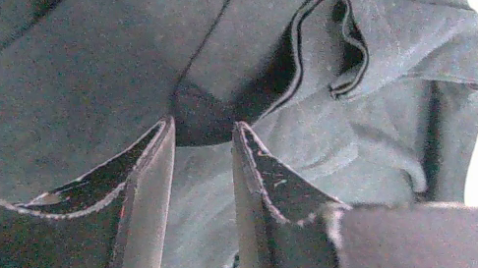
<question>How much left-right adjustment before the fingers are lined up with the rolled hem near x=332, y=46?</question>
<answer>5.4 centimetres right</answer>
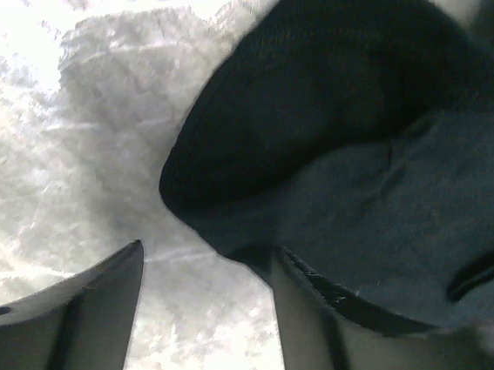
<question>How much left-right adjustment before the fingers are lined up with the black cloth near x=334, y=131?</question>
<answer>5.1 centimetres right</answer>
